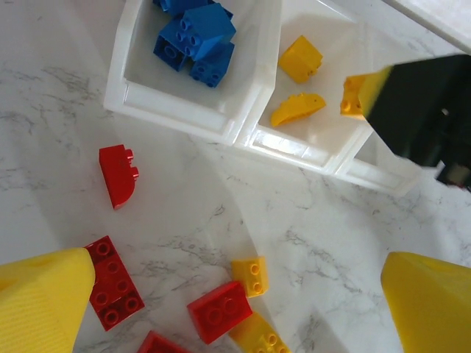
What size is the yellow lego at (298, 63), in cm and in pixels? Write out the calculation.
Actual span ≈ 4.3 cm
Opposite edges: (288, 74), (314, 48)
Apparent span = √((314 − 288)² + (74 − 48)²) = 37 px
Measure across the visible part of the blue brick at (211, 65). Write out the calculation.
Actual span ≈ 4.2 cm
Opposite edges: (203, 82), (222, 44)
Apparent span = √((222 − 203)² + (82 − 44)²) = 42 px
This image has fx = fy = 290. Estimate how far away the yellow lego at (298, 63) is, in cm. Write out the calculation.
Depth = focal length × actual span / apparent span = 290 × 4.3 / 37 = 33.7 cm
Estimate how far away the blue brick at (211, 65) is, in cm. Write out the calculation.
Depth = focal length × actual span / apparent span = 290 × 4.2 / 42 = 29.0 cm
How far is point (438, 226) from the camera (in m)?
0.43
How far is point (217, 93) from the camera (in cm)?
31.6
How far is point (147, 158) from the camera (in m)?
0.27
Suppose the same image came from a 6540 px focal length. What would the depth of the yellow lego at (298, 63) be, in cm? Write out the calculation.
Depth = focal length × actual span / apparent span = 6540 × 4.3 / 37 = 760.1 cm
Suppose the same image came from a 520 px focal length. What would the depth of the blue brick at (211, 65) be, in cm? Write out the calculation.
Depth = focal length × actual span / apparent span = 520 × 4.2 / 42 = 52.0 cm
